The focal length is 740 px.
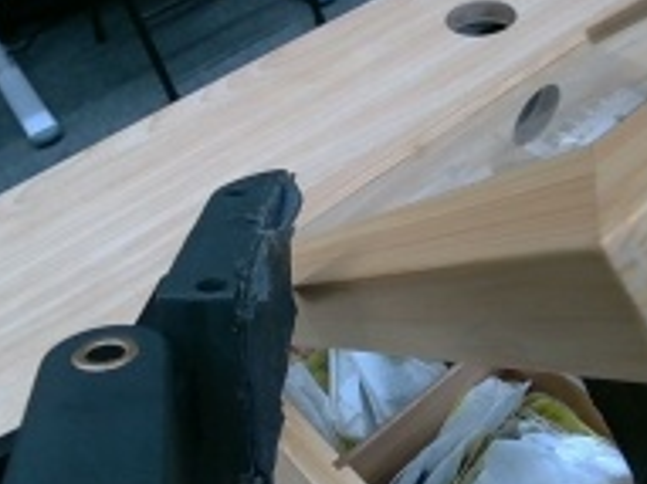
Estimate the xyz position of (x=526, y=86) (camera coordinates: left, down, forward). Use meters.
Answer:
(-0.089, -0.068, 0.315)

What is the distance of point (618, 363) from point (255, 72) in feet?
1.527

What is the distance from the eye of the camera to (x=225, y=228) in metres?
0.097

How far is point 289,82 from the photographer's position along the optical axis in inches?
19.61

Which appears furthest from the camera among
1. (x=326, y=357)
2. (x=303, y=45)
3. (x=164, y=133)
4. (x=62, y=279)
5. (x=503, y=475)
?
(x=303, y=45)

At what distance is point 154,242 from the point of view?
1.340ft

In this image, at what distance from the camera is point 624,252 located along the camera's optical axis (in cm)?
6.4

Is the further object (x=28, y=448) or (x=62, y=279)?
(x=62, y=279)

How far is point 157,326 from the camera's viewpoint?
0.082 metres

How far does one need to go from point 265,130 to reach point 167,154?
0.062m

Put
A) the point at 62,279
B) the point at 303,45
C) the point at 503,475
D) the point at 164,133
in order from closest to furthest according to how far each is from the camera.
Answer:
the point at 503,475 → the point at 62,279 → the point at 164,133 → the point at 303,45

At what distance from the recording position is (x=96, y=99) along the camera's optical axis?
1.825 m

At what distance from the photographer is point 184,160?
1.500 feet

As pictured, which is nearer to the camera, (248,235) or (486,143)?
(248,235)

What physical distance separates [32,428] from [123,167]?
413 mm

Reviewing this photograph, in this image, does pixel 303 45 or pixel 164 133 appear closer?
pixel 164 133

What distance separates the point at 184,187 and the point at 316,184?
0.079 meters

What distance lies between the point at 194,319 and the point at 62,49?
2138 mm

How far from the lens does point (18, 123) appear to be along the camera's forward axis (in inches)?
70.74

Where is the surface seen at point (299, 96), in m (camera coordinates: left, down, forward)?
(0.014, -0.095, 0.485)

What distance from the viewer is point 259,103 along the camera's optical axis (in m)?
0.487

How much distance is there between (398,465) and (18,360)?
0.224 m

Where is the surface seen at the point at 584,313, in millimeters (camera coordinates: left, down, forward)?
(-26, 7, 72)
